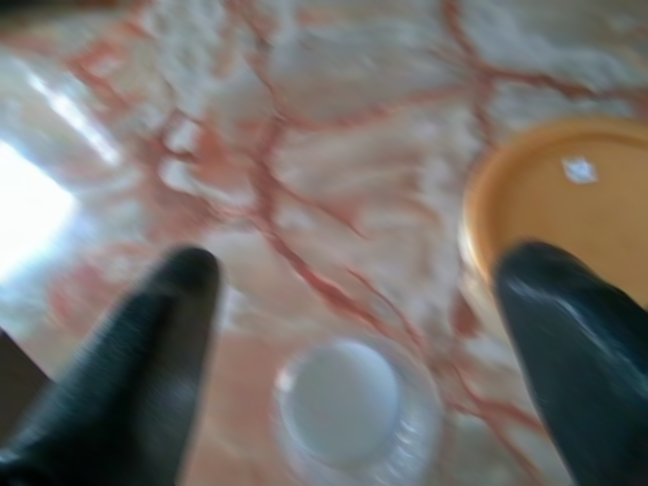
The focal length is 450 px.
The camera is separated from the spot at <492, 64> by 0.33 metres.
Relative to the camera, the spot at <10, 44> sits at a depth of 0.41 metres.
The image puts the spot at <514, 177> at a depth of 0.22 metres.
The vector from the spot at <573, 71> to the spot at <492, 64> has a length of 0.06 metres.
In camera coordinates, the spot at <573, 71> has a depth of 0.32 metres.
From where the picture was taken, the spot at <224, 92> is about 0.35 metres away.
